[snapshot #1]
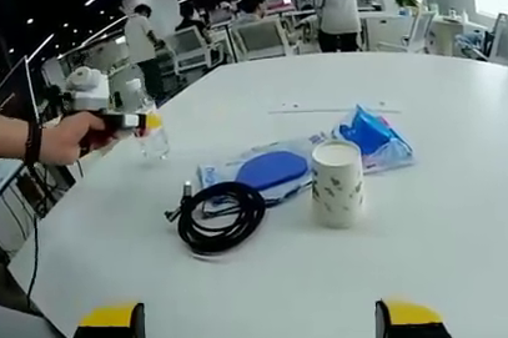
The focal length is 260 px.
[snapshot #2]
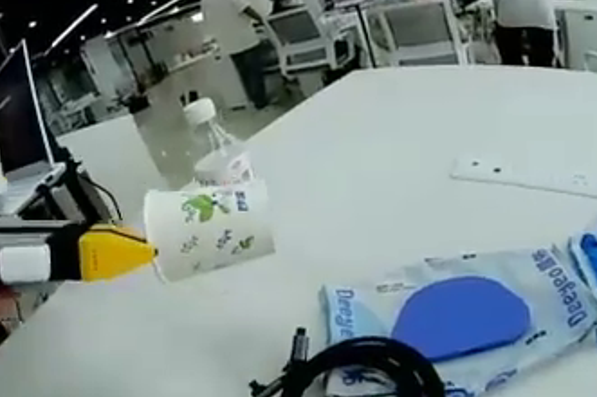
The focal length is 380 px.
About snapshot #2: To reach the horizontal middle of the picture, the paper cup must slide right.
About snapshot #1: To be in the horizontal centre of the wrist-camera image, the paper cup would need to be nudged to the left.
